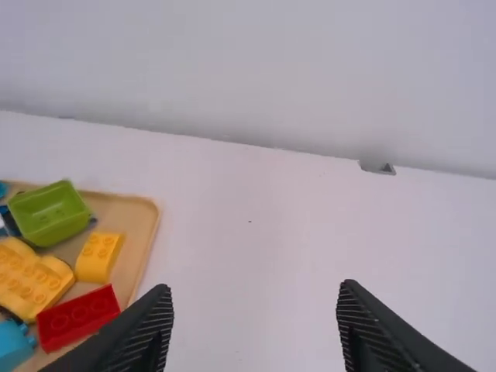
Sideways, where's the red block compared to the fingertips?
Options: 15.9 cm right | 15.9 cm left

15.9 cm left

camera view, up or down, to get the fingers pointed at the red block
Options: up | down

down

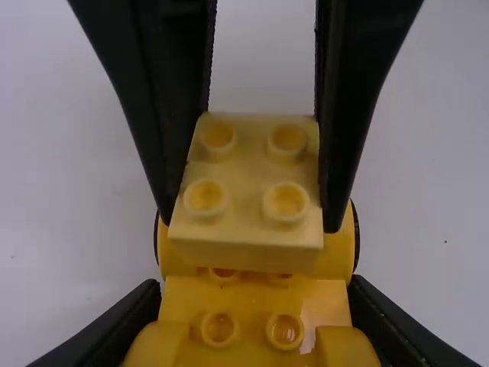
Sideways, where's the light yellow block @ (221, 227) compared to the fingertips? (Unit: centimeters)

0.7 cm left

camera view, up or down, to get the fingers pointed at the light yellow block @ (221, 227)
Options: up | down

up

